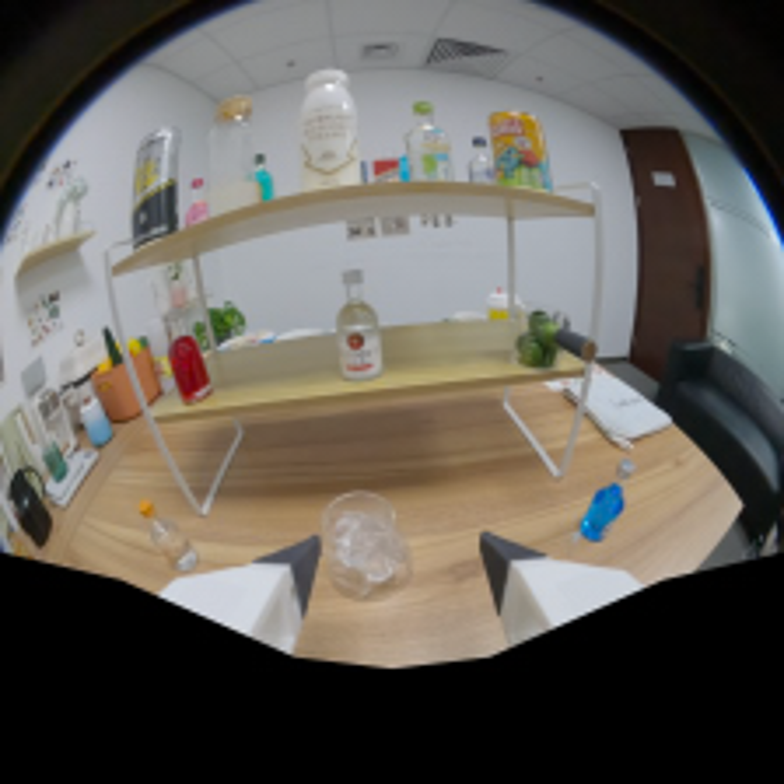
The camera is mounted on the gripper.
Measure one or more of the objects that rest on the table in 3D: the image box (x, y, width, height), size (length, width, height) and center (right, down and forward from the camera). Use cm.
1. clear glass cup: [322, 490, 91, 108]; [7.5, 7.3, 7.2]; [-2.6, 14.7, 25.2] cm
2. blue bottle: [581, 458, 53, 84]; [4.6, 3.8, 6.3]; [22.8, 12.8, 25.5] cm

